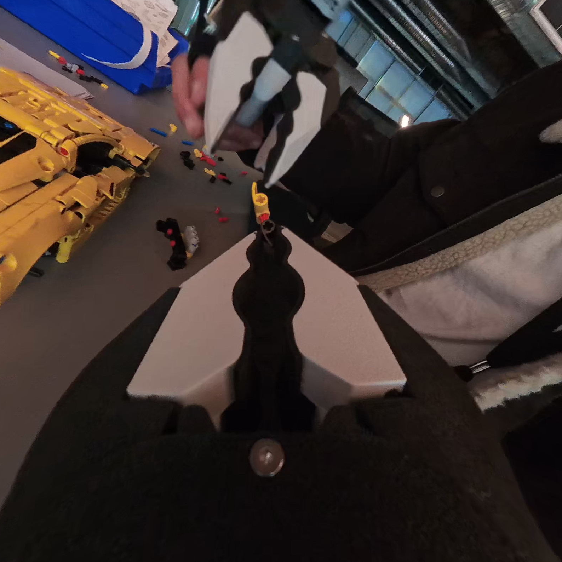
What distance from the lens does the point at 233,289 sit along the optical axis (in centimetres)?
9.4

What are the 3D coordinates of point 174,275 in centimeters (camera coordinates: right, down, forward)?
(-9.2, -0.6, 24.2)

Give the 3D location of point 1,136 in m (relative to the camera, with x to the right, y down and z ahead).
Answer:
(-0.151, -0.079, 0.143)

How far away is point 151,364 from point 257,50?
18.7 centimetres

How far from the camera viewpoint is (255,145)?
254 mm

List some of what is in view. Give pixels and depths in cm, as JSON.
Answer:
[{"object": "blue bin", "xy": [55, 10], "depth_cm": 38.4}, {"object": "yellow car", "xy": [18, 176], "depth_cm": 14.2}]

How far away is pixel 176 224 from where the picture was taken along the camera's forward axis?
0.266 meters

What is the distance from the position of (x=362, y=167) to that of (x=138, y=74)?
0.399 metres

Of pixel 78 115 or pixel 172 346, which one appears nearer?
pixel 172 346

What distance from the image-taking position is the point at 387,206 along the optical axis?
366 millimetres

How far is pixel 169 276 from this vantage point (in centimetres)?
23.9

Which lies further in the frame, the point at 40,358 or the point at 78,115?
the point at 78,115

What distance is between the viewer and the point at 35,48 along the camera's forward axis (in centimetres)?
36.1

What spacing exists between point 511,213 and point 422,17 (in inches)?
231.41

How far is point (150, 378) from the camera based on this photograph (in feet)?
0.222

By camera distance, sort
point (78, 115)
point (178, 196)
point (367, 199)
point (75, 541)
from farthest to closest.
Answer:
point (367, 199)
point (178, 196)
point (78, 115)
point (75, 541)

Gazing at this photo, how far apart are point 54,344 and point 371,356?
0.168 m

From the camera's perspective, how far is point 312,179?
37.4 centimetres
